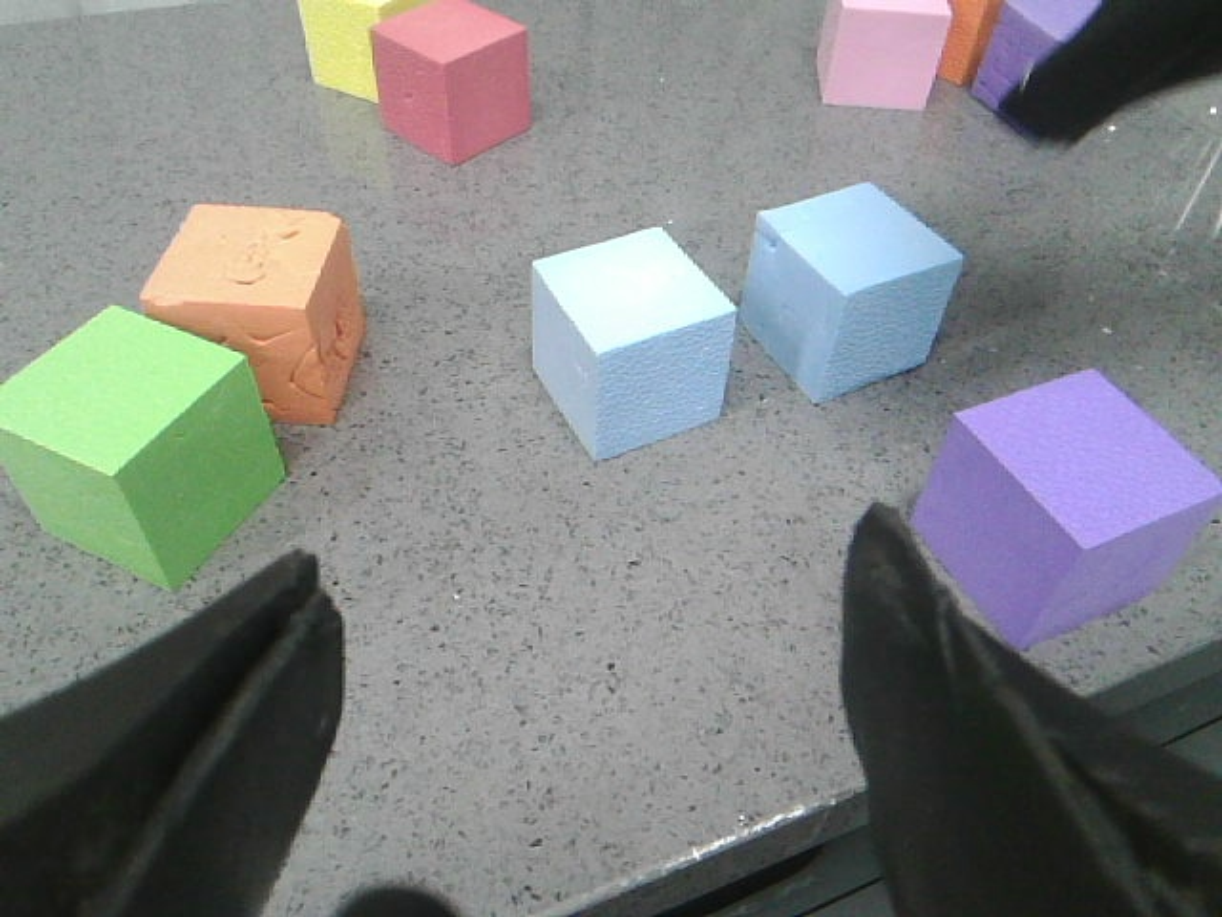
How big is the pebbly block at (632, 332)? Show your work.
Actual size ≈ 8.1 cm
Endpoints: (602, 242), (667, 436)
Size in the image = √((667 - 602)² + (436 - 242)²) = 205 px
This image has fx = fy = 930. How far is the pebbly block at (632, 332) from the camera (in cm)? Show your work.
Distance from the camera = focal length × actual size / size in the image = 930 × 8.1 / 205 = 36.7 cm
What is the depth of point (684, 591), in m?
0.33
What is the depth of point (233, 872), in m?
0.09
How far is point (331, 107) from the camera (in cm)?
55.5
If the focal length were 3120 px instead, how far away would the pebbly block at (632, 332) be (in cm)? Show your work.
Distance from the camera = focal length × actual size / size in the image = 3120 × 8.1 / 205 = 123.3 cm
